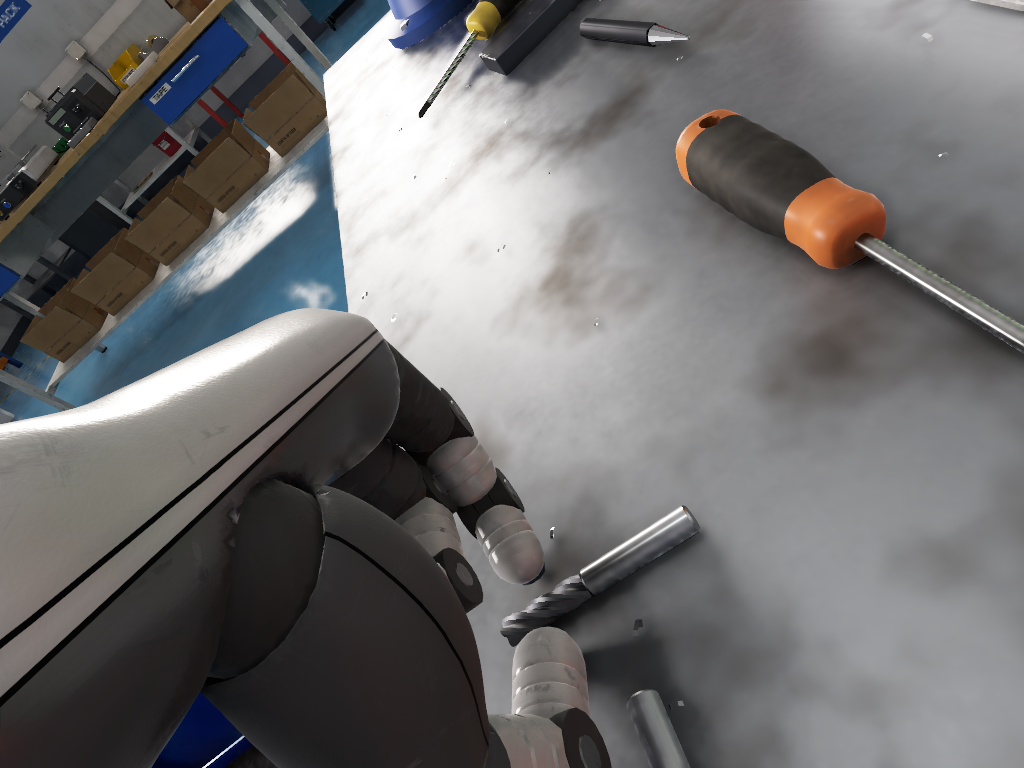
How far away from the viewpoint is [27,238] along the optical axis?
126.01 inches

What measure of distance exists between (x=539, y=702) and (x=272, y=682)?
0.10 m

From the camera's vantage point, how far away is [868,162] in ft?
0.81

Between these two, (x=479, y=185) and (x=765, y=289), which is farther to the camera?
(x=479, y=185)

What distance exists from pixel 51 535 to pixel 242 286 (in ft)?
10.94

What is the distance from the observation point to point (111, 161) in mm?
3420

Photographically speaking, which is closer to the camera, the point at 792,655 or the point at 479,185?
the point at 792,655

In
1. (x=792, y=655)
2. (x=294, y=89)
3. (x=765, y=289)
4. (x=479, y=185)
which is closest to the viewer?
(x=792, y=655)

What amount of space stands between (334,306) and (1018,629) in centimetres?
235.3

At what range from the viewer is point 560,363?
28.8 cm

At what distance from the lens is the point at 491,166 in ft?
1.45

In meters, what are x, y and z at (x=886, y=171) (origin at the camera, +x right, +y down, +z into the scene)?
(0.144, -0.081, 0.239)

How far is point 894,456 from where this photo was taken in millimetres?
182

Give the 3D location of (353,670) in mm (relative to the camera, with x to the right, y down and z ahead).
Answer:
(-25, 45, 98)

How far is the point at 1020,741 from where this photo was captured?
136mm

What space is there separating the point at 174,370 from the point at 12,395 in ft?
20.85

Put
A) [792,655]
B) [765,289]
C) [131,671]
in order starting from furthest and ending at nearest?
[765,289] → [792,655] → [131,671]

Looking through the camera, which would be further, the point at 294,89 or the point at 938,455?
the point at 294,89

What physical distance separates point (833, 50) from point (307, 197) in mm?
3328

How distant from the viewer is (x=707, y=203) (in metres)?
0.29

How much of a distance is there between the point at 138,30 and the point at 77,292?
1.38 meters

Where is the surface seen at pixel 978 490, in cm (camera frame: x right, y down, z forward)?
(12.4, 2.8, 16.5)

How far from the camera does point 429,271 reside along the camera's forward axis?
0.41 meters
